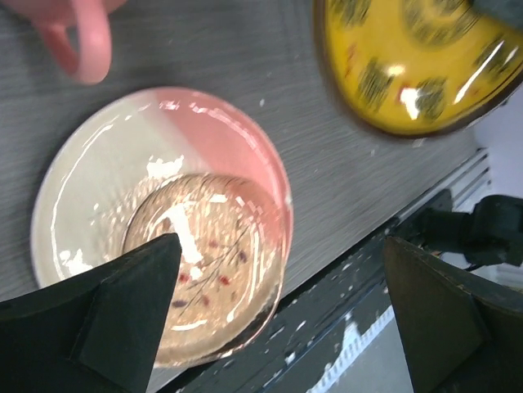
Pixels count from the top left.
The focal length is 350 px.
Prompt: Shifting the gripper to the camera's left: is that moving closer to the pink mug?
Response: Yes.

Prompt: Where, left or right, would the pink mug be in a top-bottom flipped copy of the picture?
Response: Left.

